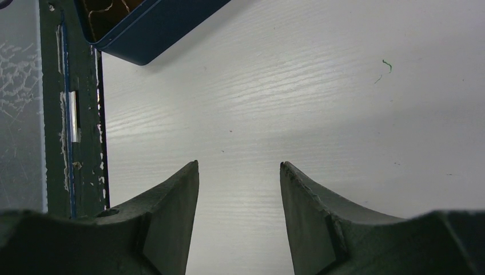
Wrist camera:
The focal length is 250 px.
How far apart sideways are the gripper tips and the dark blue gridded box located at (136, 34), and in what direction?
96 mm to the left
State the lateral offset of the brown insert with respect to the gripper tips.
136 mm to the left
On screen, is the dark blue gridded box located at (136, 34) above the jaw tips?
yes
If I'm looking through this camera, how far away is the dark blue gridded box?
about 231 mm
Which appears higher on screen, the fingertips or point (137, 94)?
point (137, 94)
